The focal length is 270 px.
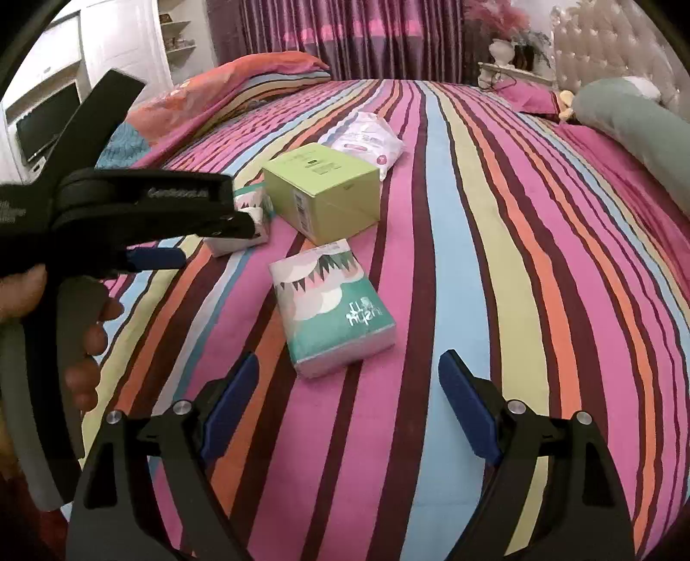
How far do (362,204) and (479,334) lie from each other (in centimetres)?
11.8

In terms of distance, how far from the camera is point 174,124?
448mm

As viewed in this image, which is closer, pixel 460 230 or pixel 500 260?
pixel 500 260

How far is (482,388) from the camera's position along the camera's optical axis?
0.268 feet

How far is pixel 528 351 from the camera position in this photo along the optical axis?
0.122 meters

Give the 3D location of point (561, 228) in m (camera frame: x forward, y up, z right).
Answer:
(0.190, 0.053, 0.203)

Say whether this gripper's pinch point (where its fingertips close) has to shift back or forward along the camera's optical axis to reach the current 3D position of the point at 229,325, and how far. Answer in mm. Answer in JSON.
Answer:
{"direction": "forward", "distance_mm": 28}

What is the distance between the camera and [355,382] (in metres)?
0.126

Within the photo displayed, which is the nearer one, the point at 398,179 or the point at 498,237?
the point at 498,237

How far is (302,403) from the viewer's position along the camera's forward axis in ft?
0.399

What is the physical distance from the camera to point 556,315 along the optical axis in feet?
0.438

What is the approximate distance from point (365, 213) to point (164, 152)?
54.0 centimetres

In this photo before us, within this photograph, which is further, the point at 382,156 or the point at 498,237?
the point at 382,156

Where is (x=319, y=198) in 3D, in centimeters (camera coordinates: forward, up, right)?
(16.2, 5.4, -1.9)

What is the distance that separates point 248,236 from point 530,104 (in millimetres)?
853

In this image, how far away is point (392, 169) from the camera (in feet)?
0.881

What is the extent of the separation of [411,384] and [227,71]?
0.871 metres

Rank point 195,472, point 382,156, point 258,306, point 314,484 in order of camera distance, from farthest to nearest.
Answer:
point 382,156, point 258,306, point 314,484, point 195,472

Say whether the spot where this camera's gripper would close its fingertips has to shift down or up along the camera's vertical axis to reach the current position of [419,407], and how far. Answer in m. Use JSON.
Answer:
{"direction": "down", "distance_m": 0.023}

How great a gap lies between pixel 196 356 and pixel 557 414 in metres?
0.216

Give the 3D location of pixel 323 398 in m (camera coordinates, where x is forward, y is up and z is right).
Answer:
(0.123, -0.057, -0.013)

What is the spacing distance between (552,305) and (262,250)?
218 millimetres

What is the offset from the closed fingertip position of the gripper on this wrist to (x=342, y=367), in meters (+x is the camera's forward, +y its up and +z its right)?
(0.002, -0.007, -0.005)

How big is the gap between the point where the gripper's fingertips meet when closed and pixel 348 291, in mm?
33

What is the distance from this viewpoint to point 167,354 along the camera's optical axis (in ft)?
0.476

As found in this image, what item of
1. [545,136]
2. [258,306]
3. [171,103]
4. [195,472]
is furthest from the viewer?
[171,103]

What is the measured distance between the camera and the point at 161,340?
15.3 cm
